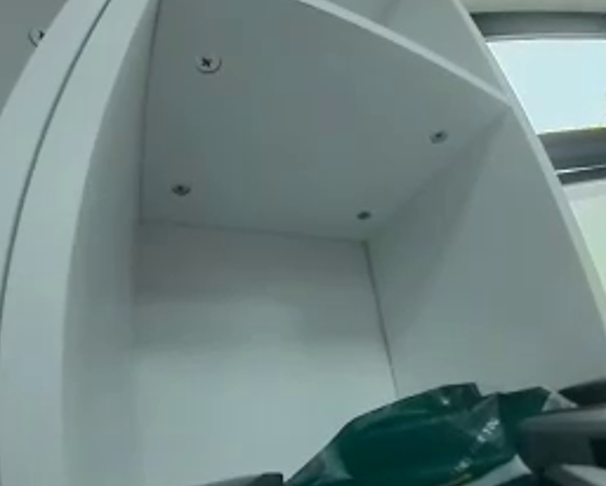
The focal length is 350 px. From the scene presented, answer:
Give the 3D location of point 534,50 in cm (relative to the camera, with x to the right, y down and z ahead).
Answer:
(79.3, -74.3, 105.8)

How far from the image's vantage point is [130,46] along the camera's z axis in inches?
5.20

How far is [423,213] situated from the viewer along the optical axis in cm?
34.2

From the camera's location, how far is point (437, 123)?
0.879 feet

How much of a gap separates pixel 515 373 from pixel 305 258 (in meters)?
0.245

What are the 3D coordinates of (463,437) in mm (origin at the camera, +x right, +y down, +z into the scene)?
(78, 100, 152)

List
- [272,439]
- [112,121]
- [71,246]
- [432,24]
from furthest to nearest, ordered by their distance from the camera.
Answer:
[432,24], [272,439], [112,121], [71,246]

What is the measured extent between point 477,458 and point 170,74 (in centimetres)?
27.8

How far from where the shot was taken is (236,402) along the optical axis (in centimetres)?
30.0

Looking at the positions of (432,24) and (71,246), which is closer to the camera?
(71,246)

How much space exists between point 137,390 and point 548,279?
0.329 meters

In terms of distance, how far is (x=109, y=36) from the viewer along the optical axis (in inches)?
4.81

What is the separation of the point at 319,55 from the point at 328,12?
0.092 ft

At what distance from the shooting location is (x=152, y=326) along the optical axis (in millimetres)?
306

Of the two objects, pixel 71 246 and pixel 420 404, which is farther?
pixel 420 404

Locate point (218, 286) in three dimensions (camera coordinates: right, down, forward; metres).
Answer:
(-0.081, 0.040, 0.344)

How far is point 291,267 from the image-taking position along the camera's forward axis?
382mm

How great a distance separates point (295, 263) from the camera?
38.7cm

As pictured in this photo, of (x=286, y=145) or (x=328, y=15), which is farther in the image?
(x=286, y=145)

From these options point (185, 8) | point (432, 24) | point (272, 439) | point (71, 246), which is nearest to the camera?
point (71, 246)

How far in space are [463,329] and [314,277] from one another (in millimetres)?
170

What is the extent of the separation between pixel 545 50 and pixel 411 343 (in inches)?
52.30

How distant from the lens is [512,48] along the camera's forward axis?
1083 mm
